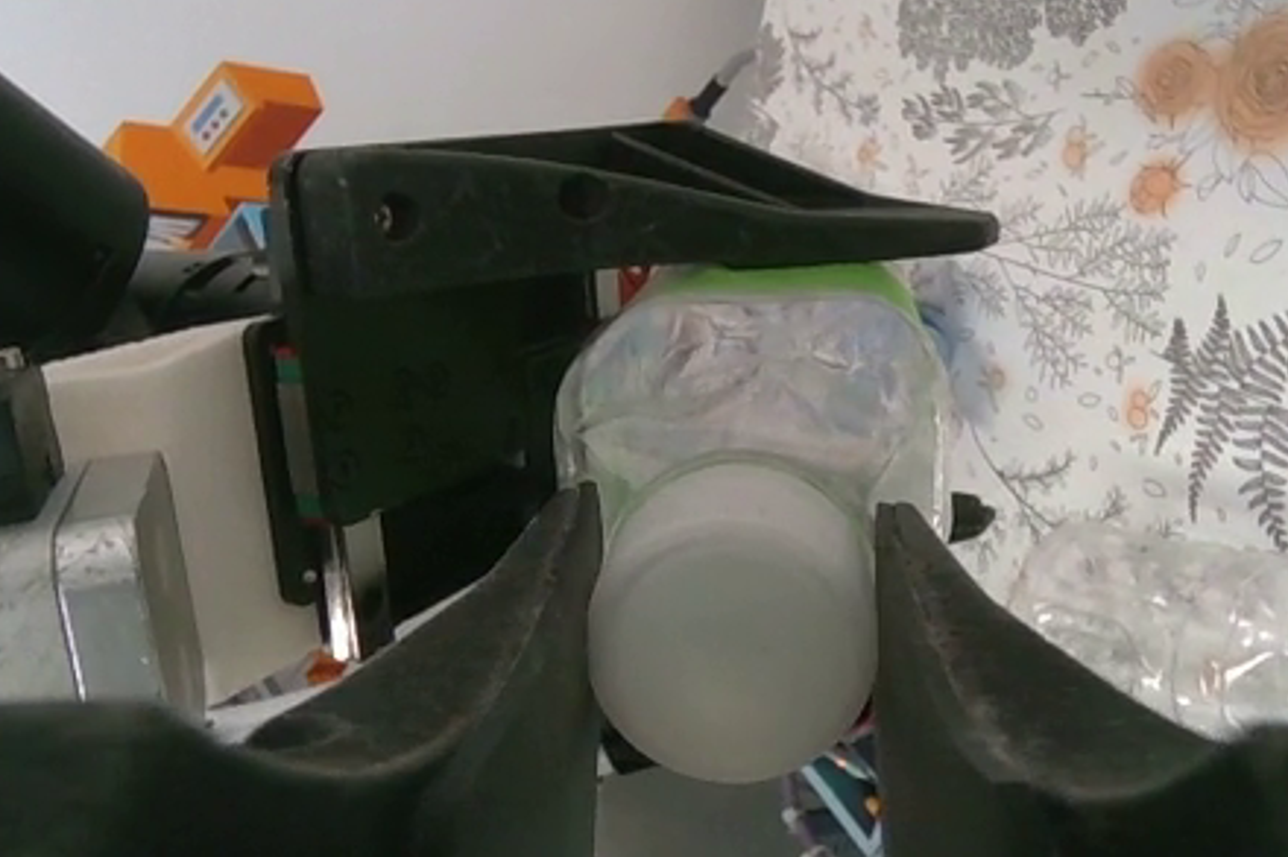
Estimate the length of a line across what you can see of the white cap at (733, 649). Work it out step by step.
True size ≈ 3.5 cm
Endpoints: (733, 463), (733, 782)
Size in the image = 782 - 463 = 319 px
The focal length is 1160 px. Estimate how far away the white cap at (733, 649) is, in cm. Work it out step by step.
Depth = focal length · true size / size in the image = 1160 · 3.5 / 319 = 12.7 cm
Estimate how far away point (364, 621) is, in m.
0.198
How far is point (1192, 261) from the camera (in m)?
0.404
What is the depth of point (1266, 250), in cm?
37.8
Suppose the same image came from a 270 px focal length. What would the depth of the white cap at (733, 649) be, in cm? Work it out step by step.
Depth = focal length · true size / size in the image = 270 · 3.5 / 319 = 3.0 cm
